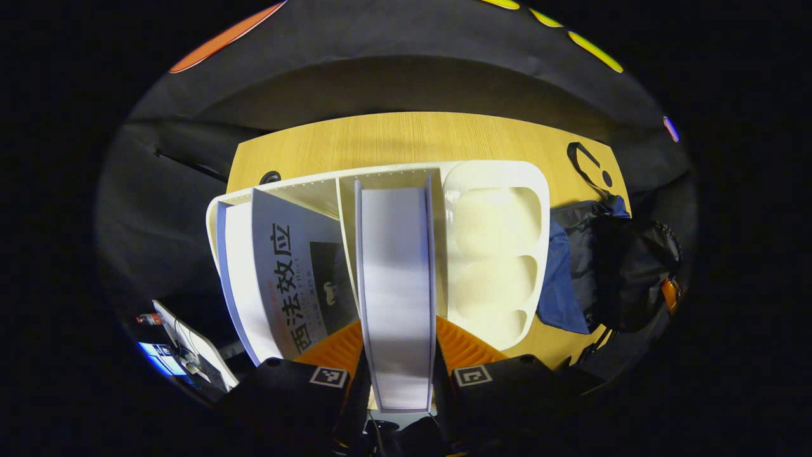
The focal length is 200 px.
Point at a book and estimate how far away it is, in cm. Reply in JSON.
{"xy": [394, 273], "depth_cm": 10.3}
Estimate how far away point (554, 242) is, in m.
0.30
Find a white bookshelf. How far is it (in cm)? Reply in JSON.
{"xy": [495, 190], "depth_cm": 15.4}
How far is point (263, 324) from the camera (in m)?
0.08
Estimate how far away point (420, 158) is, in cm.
33.5
